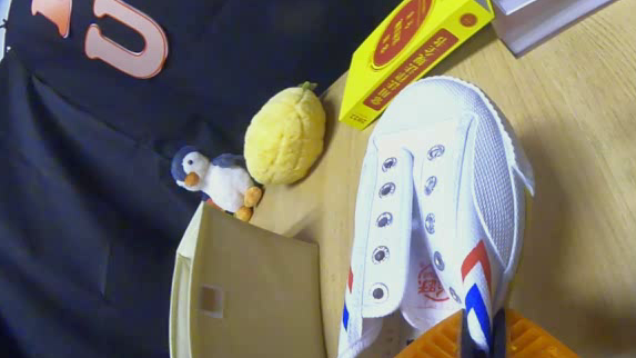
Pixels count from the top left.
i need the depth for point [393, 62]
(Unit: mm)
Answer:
410
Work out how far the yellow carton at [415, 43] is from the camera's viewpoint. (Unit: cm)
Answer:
37.5
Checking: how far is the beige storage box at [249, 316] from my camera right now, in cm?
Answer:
37.1
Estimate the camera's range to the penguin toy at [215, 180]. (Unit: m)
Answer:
0.793
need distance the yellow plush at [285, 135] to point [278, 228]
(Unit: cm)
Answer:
18.4
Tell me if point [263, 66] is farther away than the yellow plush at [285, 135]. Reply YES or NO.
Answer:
YES.
